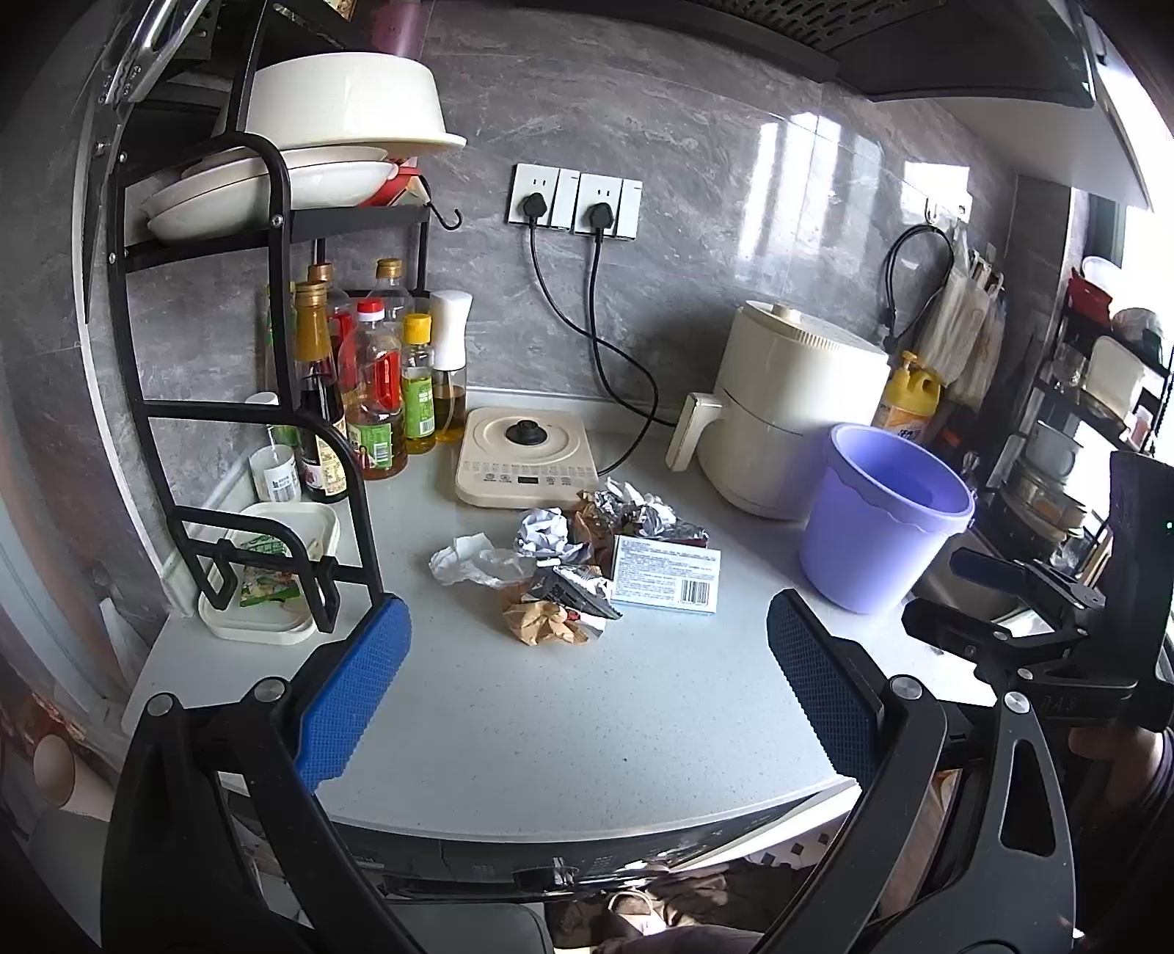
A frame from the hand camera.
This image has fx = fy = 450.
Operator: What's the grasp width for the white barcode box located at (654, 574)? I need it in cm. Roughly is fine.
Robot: 6 centimeters
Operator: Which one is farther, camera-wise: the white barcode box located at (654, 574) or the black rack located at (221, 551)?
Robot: The white barcode box
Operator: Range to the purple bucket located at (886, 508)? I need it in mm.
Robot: 356 millimeters
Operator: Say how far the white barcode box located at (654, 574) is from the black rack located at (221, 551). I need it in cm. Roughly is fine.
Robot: 39 centimeters
